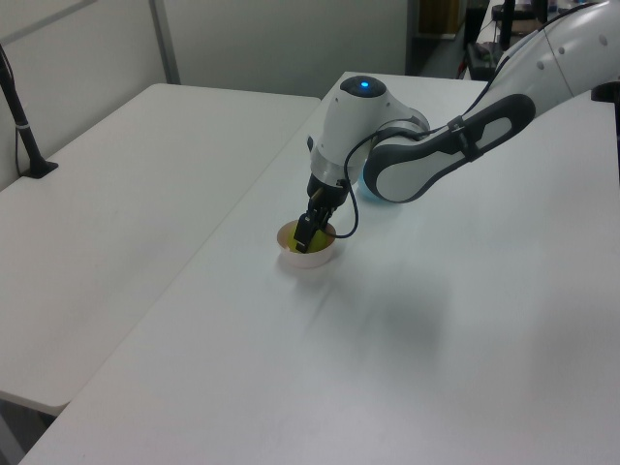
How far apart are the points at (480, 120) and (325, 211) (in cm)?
34.9
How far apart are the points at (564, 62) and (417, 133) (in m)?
0.225
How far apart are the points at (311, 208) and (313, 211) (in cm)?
0.7
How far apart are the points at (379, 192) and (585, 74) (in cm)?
32.2
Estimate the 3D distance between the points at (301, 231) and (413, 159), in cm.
27.7
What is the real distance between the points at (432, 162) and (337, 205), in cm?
23.8
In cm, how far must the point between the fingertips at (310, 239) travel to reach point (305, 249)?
4.7
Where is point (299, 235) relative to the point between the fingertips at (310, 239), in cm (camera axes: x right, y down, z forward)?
-1.9, -0.8, -7.9
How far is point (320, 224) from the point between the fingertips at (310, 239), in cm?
8.4
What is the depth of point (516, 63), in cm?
81.7
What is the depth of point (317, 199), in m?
1.038
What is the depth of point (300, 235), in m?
1.076
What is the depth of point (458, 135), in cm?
83.1
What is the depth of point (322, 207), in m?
1.046
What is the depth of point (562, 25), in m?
0.802
